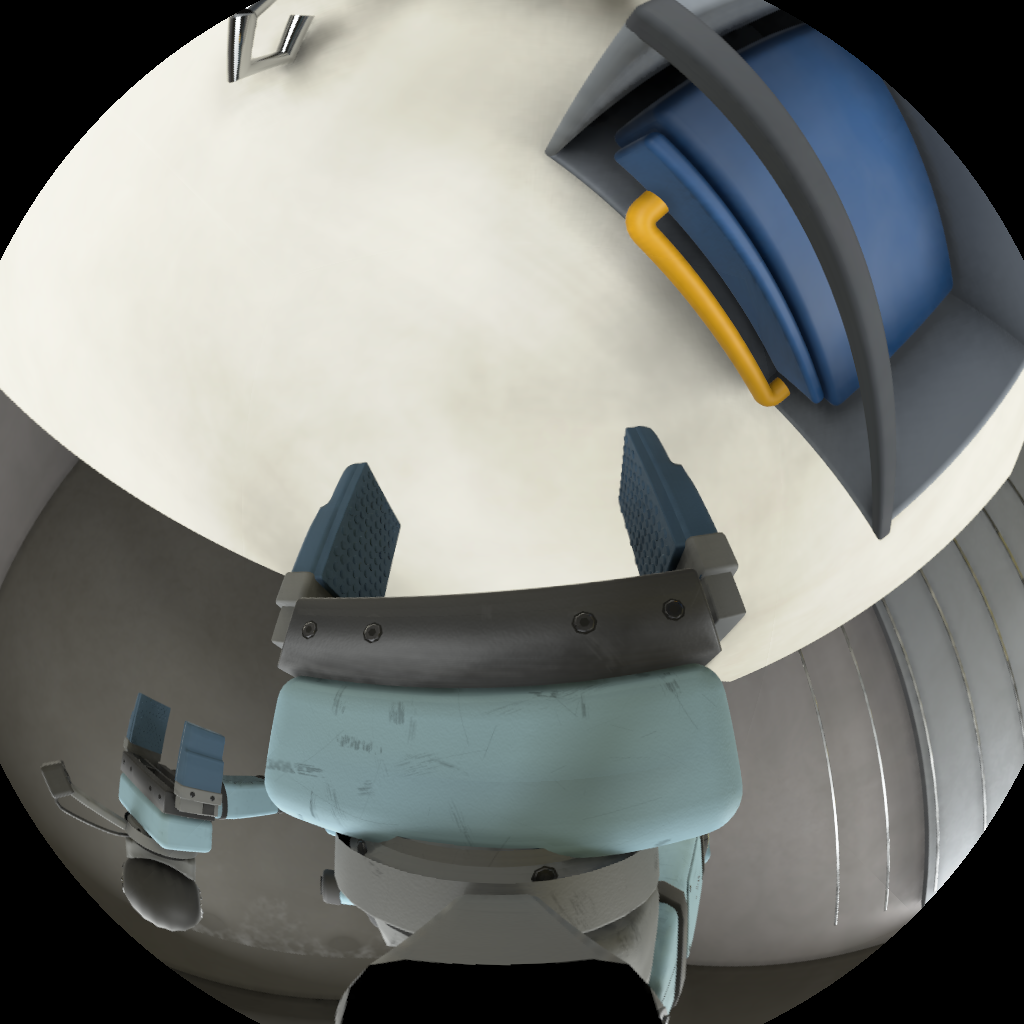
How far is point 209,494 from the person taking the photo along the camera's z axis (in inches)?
8.96

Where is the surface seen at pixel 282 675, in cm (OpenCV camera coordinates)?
(-105.3, 75.0, 120.8)

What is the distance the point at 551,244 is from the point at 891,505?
175 millimetres

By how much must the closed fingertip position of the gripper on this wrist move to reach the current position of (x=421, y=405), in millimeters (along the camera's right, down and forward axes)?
(-46, -49, 53)

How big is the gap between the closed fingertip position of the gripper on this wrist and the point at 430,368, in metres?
0.08

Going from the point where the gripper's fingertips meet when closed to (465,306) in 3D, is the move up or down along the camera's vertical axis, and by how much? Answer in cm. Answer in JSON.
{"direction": "up", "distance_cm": 8.7}

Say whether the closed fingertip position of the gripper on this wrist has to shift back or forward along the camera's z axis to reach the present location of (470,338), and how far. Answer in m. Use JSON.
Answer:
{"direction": "forward", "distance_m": 0.026}

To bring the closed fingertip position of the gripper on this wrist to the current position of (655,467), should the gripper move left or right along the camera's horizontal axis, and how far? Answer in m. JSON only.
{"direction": "right", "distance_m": 0.048}

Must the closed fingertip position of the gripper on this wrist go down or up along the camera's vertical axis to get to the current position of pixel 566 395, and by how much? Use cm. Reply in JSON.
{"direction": "up", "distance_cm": 5.3}

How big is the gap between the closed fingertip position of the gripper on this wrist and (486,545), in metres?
0.15

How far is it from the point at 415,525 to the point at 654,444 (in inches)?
7.92

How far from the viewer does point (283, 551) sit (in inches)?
11.34

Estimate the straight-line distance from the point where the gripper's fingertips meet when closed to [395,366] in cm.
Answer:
9.4

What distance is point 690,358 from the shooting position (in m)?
0.16

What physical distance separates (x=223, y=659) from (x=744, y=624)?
1839 millimetres

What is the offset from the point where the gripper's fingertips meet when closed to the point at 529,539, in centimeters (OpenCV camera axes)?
(1.9, 3.4, 14.4)

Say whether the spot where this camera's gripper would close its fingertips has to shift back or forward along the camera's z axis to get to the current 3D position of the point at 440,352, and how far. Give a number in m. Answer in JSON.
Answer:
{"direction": "forward", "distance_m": 0.031}

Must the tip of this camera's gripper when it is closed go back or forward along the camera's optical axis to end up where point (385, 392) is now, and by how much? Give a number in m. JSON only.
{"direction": "forward", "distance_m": 0.046}

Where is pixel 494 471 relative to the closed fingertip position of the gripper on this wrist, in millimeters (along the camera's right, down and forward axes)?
(-6, -14, 91)

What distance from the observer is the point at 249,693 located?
105.3cm
